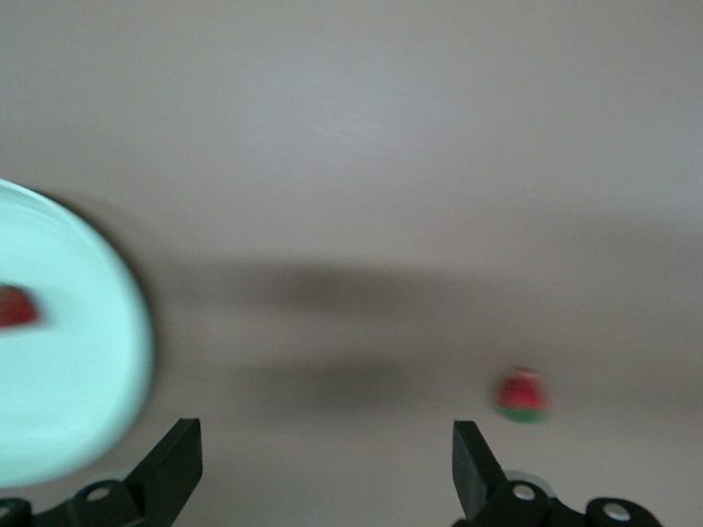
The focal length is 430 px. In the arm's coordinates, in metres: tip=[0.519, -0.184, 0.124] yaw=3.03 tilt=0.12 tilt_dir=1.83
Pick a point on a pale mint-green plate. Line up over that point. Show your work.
Pale mint-green plate: pixel (74, 367)
Spot straight below the gripper: (331, 320)
Error right in the image ≈ -0.174 m
Error up in the image ≈ -0.027 m
Image right, in the arm's axes = (cos(yaw), sin(yaw)) = (cos(3.03), sin(3.03)) = (-0.994, 0.111)
Image up, in the arm's axes = (-sin(yaw), cos(yaw)) = (-0.111, -0.994)
Move = error right × image right + error up × image up = -0.174 × (-0.994, 0.111) + (-0.027) × (-0.111, -0.994) = (0.176, 0.008) m
New position = tip + move = (0.519, -0.184) + (0.176, 0.008) = (0.695, -0.176) m
Length of the move = √(0.176² + 0.008²) = 0.176 m
Lined up before the move (within 0.02 m)? 0.176 ≥ 0.02, so no
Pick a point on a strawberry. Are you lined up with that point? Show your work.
Strawberry: pixel (18, 310)
Spot straight below the gripper: (331, 320)
Error right in the image ≈ -0.196 m
Error up in the image ≈ 0.018 m
Image right, in the arm's axes = (cos(yaw), sin(yaw)) = (cos(3.03), sin(3.03)) = (-0.994, 0.111)
Image up, in the arm's axes = (-sin(yaw), cos(yaw)) = (-0.111, -0.994)
Move = error right × image right + error up × image up = -0.196 × (-0.994, 0.111) + 0.018 × (-0.111, -0.994) = (0.193, -0.040) m
New position = tip + move = (0.519, -0.184) + (0.193, -0.040) = (0.712, -0.224) m
Length of the move = √(0.193² + (-0.040)²) = 0.197 m
Lined up (within 0.02 m)? 0.197 ≥ 0.02, so no
